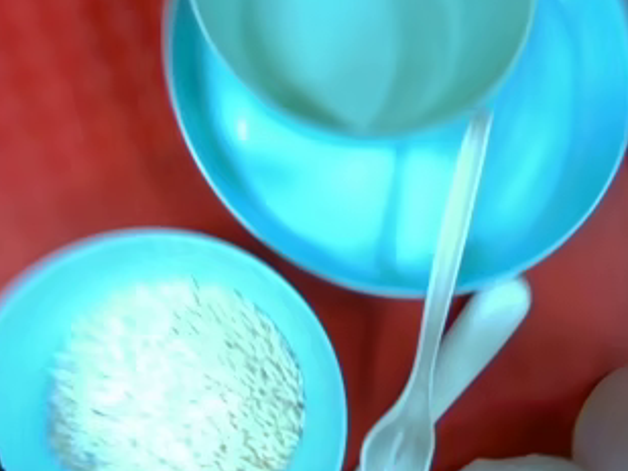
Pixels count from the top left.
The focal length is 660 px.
1. Compute the norm of the vector from the spot at (360, 199) to the spot at (423, 94). I need it in mm.
Approx. 49 mm.
2. Find the depth of the spot at (360, 199). I need it in mm.
Approx. 259 mm.
3. How far away does the spot at (320, 252) sit from the point where this was shot? I need it in mm.
Approx. 246 mm.
4. For the log: distance between the spot at (364, 202) and the spot at (584, 455)? I need it in mm.
Approx. 131 mm.
5. What's the distance from my viewpoint to the spot at (364, 202)? I need it in mm.
Approx. 259 mm.
6. How far is the spot at (25, 262) from me, looking through this camera? I need it in mm.
Approx. 247 mm.
7. Estimate the distance between the camera and the spot at (39, 427). I need it in mm.
Approx. 234 mm.
8. For this image, determine the depth of the spot at (584, 455). I need it in mm.
Approx. 252 mm.
